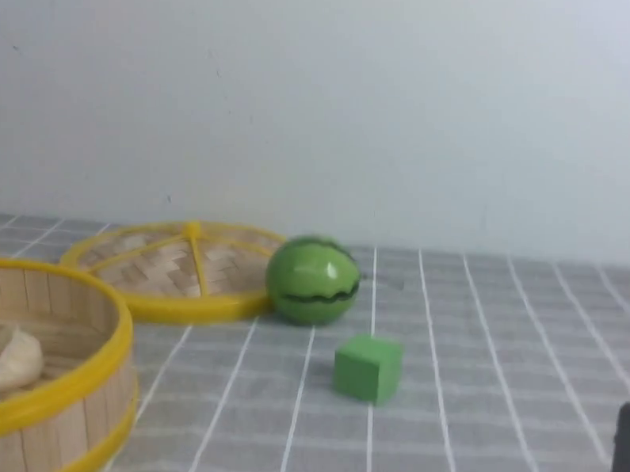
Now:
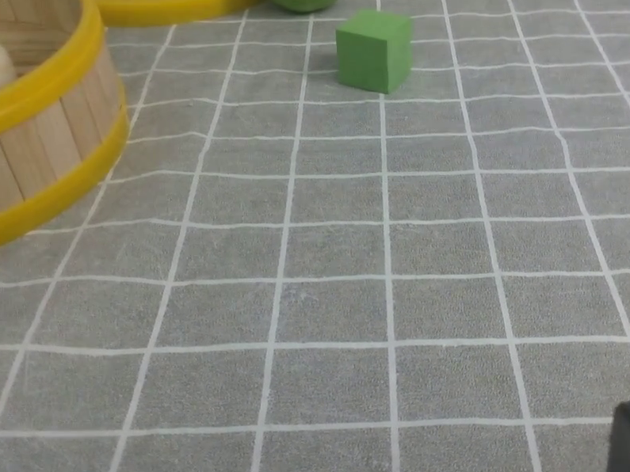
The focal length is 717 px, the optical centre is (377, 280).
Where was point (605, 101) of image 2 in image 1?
[572, 433]
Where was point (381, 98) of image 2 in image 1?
[370, 409]
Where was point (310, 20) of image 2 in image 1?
[312, 333]
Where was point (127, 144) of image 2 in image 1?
[130, 434]
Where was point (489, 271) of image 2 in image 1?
out of view
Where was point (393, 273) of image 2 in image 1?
out of view
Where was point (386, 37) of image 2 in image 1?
[379, 359]
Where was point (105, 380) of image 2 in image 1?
out of view
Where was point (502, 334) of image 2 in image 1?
out of view
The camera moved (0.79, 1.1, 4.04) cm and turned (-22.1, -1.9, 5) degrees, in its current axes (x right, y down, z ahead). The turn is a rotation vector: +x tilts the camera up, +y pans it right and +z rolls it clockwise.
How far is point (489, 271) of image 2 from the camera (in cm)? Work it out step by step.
Match in image 1: out of view, so can't triangulate
Estimated depth: about 33.0 cm
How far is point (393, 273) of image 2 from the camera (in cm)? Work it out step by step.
Match in image 1: out of view, so can't triangulate
Estimated depth: about 32.9 cm
